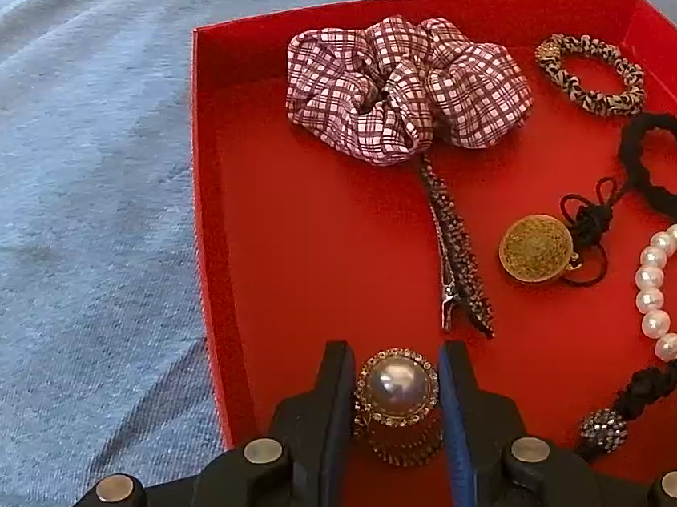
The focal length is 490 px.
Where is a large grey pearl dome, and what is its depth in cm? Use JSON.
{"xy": [398, 381], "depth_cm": 12.2}
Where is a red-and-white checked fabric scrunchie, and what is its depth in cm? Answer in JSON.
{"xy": [389, 89], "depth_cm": 16.6}
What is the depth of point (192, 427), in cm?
12.7
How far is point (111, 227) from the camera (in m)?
0.165
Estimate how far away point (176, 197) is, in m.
0.176
